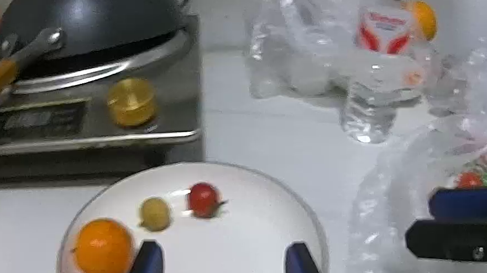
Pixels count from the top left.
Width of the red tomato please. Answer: 0.026 metres
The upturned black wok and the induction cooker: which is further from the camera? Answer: The upturned black wok
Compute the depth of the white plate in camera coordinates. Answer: 0.243 metres
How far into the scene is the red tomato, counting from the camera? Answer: 0.256 metres
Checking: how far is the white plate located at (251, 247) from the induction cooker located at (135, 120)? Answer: 0.133 metres
